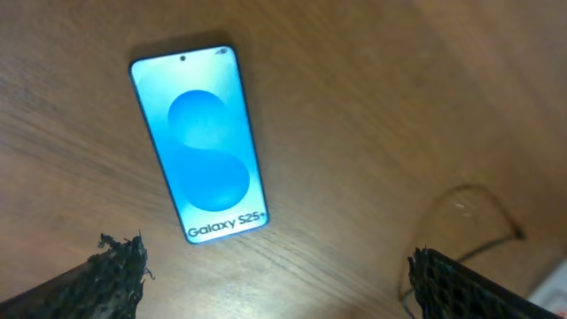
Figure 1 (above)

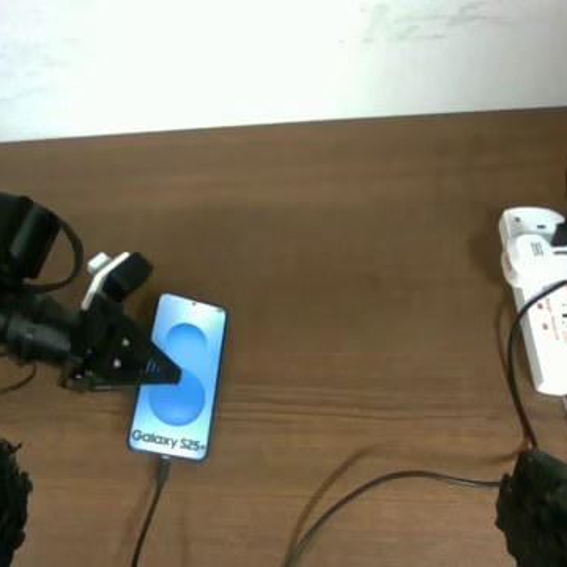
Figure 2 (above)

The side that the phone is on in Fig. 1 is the left.
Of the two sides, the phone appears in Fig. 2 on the left.
